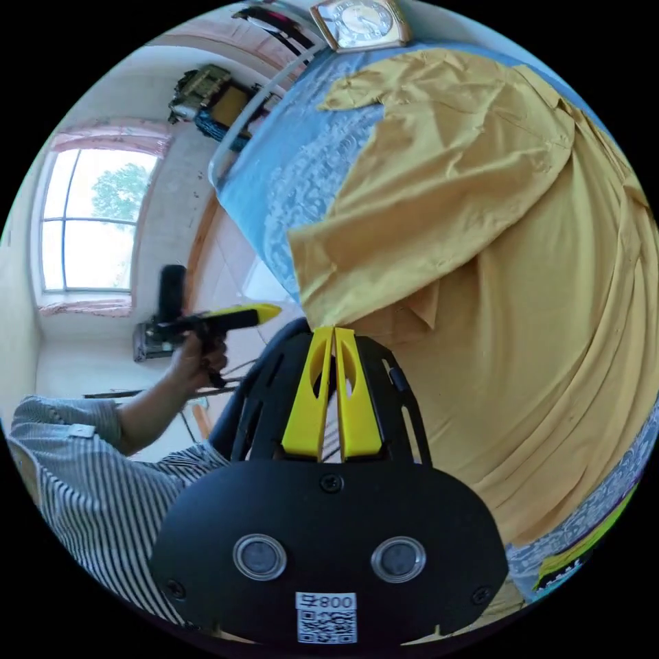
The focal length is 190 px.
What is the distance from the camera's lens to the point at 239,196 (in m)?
0.615

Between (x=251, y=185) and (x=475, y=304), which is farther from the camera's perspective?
(x=251, y=185)

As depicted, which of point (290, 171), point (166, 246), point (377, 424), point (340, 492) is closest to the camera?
point (340, 492)

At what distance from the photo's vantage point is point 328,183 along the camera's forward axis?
37.1cm

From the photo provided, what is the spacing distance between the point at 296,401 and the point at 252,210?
718 mm

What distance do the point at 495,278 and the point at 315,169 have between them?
18.84 inches

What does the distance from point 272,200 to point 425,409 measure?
2.181 ft

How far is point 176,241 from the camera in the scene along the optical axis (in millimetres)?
2222

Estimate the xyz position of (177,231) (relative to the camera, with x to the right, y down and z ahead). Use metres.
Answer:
(-2.330, -1.571, 2.123)

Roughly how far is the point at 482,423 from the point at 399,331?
0.203 metres

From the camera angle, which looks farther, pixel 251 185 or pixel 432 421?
pixel 251 185

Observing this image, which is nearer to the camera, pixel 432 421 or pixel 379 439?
pixel 379 439

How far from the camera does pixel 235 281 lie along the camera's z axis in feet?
6.490

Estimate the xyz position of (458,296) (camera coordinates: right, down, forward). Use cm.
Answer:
(18.7, -5.7, 24.3)

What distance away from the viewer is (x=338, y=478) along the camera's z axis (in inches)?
1.82

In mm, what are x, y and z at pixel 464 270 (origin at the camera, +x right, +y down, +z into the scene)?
(196, -95, 234)

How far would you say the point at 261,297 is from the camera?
5.518 feet

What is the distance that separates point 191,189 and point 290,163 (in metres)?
2.714

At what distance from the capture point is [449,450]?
258mm

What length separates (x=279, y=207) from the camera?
47.7 centimetres

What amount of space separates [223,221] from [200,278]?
1.055 meters

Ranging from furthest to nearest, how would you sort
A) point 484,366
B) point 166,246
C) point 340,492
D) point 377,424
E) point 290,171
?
point 166,246 > point 290,171 > point 484,366 > point 377,424 > point 340,492

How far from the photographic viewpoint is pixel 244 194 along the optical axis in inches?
23.42
